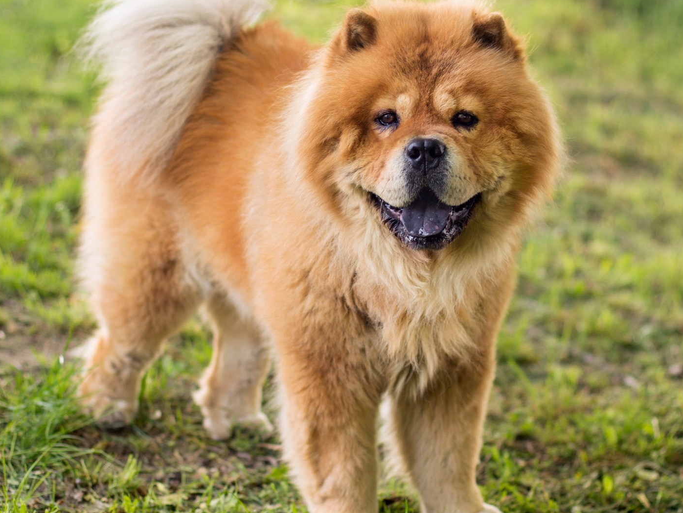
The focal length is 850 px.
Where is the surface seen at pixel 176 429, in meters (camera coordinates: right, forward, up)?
(-0.69, 3.54, -0.72)

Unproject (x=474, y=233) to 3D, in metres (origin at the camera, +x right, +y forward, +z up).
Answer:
(0.42, 2.69, 0.07)

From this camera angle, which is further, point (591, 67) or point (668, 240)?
point (591, 67)

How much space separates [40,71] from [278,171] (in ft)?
12.6

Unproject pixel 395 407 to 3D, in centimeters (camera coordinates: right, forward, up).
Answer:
(20, 310, -55)

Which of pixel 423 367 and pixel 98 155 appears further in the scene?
pixel 98 155

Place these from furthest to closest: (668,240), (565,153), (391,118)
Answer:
(668,240) > (565,153) > (391,118)

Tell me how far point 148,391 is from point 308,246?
1334 mm

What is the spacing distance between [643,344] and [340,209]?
250 centimetres

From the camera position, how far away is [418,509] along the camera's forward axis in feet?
10.4

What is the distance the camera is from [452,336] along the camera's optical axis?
9.13ft

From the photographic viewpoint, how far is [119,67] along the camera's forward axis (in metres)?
3.51

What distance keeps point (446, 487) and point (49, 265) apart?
2450mm

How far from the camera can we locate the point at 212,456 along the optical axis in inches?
135

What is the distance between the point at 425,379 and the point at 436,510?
527 mm

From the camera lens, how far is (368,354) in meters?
2.78

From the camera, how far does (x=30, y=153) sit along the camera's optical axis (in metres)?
5.23

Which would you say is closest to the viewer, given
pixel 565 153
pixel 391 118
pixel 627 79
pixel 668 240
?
pixel 391 118

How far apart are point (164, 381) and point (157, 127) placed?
45.8 inches

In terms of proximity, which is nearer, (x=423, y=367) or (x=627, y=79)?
(x=423, y=367)

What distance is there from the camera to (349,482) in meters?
2.82

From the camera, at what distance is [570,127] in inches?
270

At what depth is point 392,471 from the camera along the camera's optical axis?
3205mm
